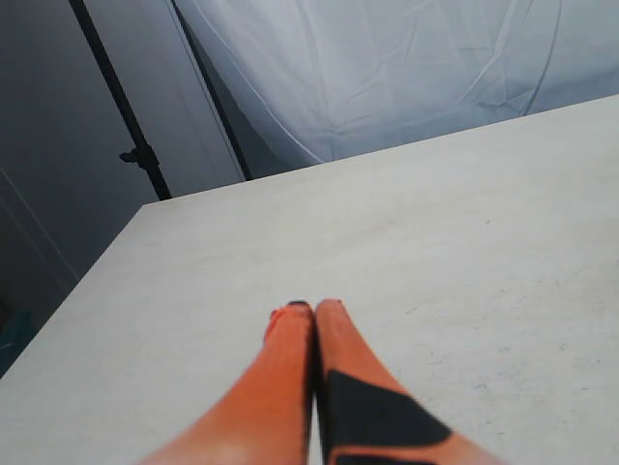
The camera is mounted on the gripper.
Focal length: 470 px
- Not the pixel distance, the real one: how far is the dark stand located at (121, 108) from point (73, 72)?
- My estimate is 40.9 cm.
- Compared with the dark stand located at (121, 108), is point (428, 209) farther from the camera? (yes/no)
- No
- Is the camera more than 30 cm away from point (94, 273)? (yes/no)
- Yes
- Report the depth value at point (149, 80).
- The camera is 104.7 cm from point (149, 80).
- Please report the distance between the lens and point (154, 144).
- Its depth is about 112.1 cm.
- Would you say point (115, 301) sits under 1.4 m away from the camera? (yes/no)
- Yes
